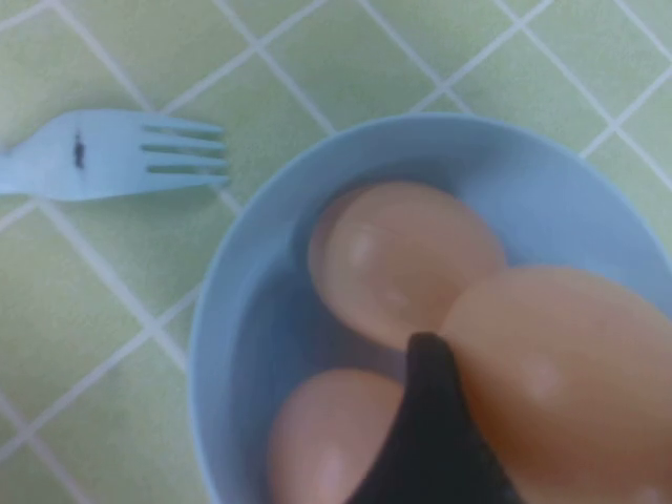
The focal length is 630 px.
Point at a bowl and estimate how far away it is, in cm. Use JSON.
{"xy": [267, 335], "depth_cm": 18.3}
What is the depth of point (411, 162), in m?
0.178
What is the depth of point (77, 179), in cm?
18.3
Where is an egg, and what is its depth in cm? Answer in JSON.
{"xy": [397, 247], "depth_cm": 16.0}
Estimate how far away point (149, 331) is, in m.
0.181
